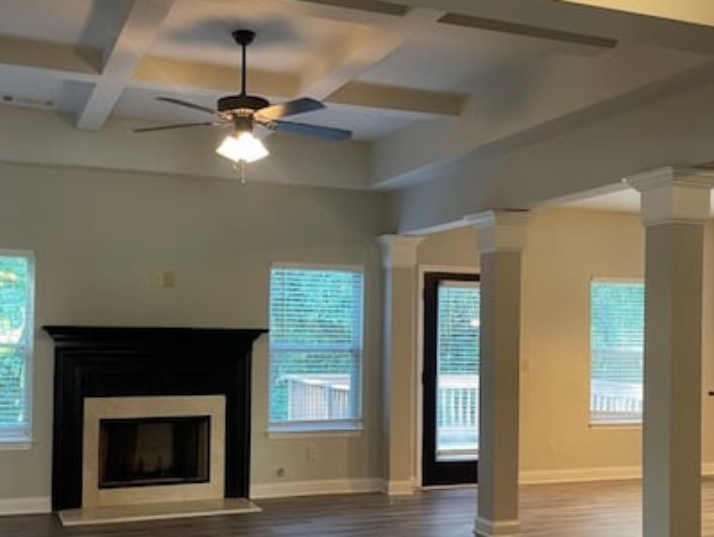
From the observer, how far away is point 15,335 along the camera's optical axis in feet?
21.0

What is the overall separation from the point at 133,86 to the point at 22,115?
1510mm

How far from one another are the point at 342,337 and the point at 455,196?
1.79 m

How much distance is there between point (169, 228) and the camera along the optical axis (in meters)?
6.92

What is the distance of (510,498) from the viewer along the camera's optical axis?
5.93m

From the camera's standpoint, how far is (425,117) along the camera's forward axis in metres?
6.03

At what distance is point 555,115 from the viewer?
490 cm

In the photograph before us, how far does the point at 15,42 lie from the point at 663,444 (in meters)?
4.16

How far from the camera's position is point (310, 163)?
282 inches

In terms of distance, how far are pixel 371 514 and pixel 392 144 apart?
299cm

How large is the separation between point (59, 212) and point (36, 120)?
72cm

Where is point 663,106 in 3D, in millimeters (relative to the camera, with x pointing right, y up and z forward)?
(1612, 849, 4576)

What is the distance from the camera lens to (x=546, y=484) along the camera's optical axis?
809 centimetres

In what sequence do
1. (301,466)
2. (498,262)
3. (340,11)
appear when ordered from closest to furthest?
(340,11)
(498,262)
(301,466)

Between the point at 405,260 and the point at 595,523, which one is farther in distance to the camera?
the point at 405,260

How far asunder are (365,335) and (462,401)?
1212 millimetres

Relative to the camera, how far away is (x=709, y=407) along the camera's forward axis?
883 centimetres

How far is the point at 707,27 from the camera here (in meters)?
2.60

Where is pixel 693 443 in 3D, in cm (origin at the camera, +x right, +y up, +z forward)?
(177, -92, 447)

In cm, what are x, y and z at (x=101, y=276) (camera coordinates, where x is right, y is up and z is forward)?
(-205, -7, 666)

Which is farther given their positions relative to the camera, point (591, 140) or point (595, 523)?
point (595, 523)

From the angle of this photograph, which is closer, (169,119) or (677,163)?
(677,163)

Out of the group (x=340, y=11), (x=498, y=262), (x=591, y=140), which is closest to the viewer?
(x=340, y=11)
